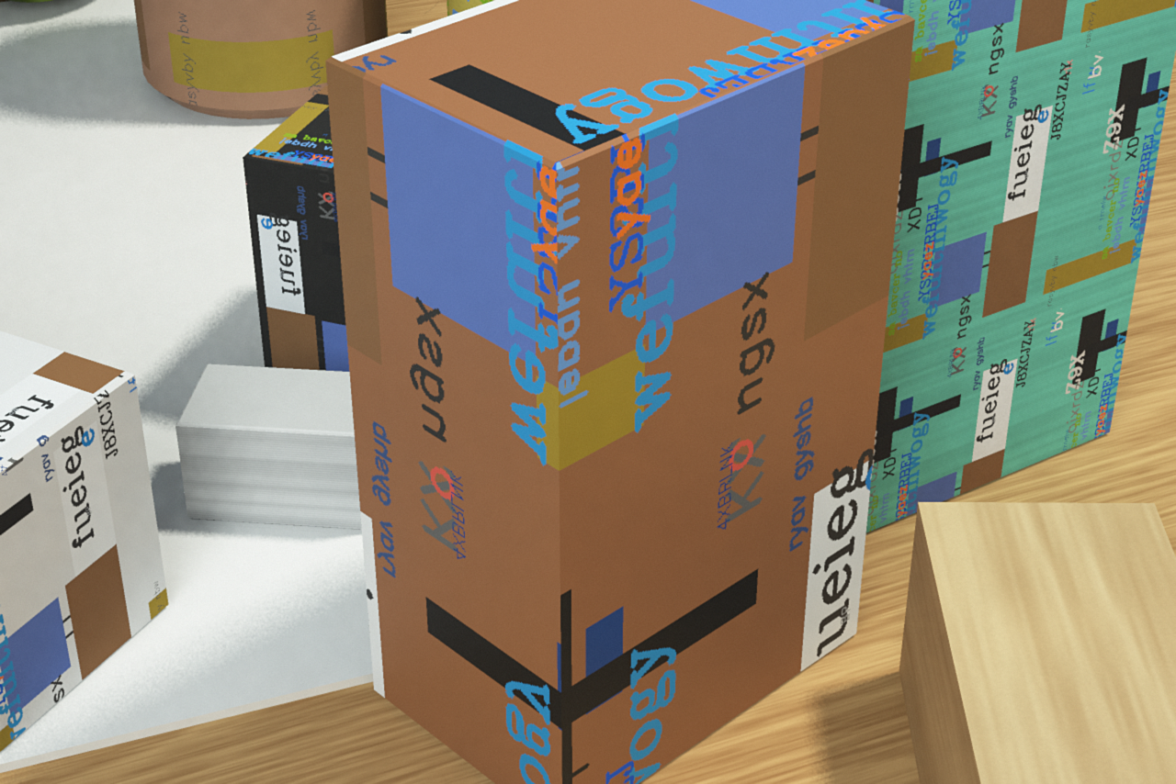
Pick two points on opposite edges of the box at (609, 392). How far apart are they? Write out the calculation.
True size ≈ 11.0 cm
Opposite edges: (351, 392), (878, 392)
Size in pixels = 878 − 351 = 527 px
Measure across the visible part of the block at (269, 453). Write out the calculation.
True size ≈ 3.8 cm
Opposite edges: (266, 522), (274, 368)
Size in pixels = √((274 − 266)² + (522 − 368)²) = 154 px
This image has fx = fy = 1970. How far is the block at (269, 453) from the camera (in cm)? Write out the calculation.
Distance = focal length × true size / size in pixels = 1970 × 3.8 / 154 = 48.6 cm
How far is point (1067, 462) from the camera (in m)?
0.511
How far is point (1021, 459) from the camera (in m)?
0.505
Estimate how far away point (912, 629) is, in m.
0.422
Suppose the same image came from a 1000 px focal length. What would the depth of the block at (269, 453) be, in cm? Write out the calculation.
Distance = focal length × true size / size in pixels = 1000 × 3.8 / 154 = 24.7 cm
